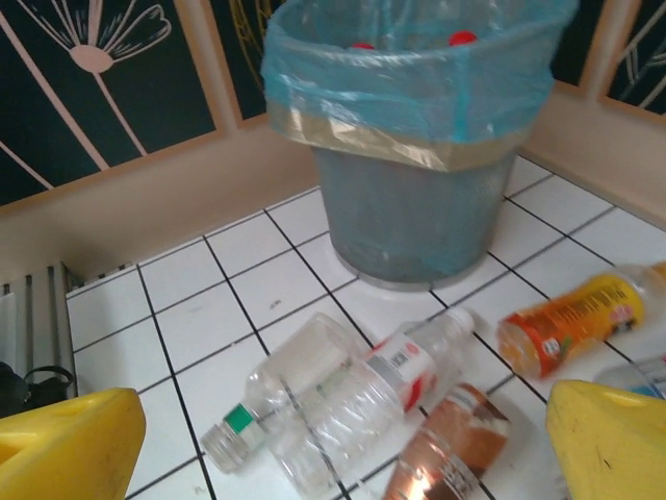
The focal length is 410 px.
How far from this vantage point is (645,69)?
0.50 metres

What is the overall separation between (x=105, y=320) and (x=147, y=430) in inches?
6.89

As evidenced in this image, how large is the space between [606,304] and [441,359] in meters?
0.17

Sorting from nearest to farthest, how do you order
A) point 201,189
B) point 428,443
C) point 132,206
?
point 428,443, point 132,206, point 201,189

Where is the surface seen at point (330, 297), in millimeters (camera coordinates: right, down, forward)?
(-3, 52, 502)

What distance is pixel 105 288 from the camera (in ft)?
1.82

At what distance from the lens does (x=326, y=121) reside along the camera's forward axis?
1.125 feet

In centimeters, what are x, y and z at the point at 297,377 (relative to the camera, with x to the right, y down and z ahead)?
(-3.2, 11.2, 37.4)

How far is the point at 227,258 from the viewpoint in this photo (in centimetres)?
57.1

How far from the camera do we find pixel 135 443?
0.09 meters

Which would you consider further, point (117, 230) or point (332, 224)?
point (117, 230)

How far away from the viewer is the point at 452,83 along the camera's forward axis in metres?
0.30

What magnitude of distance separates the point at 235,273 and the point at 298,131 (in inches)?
10.23

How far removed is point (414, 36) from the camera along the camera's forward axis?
47.6 centimetres

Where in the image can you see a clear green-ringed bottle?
[303, 401]

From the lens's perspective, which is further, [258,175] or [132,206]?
[258,175]

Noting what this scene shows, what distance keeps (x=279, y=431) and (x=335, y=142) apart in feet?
0.89

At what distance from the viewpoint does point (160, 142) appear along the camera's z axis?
0.58 m

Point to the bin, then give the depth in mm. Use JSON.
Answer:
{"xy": [416, 157], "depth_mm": 332}
